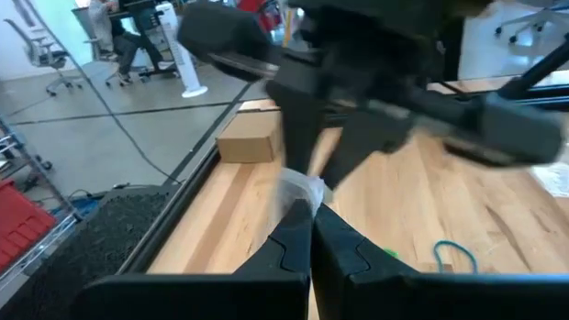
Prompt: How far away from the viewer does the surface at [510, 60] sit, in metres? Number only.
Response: 2.40

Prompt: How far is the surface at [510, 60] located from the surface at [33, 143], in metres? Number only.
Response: 4.52

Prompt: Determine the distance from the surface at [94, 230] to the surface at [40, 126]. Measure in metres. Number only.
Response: 3.70

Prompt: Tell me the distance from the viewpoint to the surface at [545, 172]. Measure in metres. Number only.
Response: 0.39

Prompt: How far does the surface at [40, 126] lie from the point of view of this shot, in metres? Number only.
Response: 3.46

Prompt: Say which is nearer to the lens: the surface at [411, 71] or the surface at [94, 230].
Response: surface at [411, 71]

